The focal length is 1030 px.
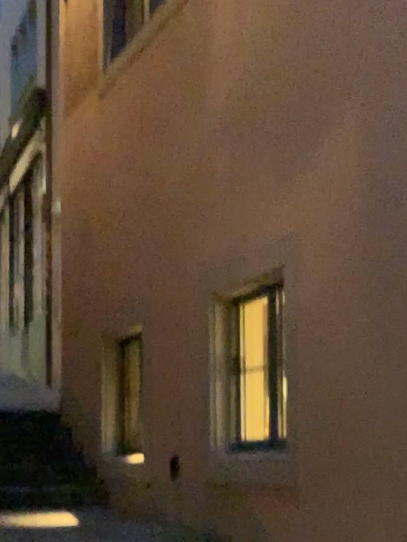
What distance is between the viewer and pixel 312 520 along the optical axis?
4.68 m

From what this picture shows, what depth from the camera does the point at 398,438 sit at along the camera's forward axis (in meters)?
4.12

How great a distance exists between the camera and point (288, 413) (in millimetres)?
4968

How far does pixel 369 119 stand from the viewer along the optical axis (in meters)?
4.49

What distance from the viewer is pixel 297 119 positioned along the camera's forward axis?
508 centimetres

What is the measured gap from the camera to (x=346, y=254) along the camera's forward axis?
181 inches
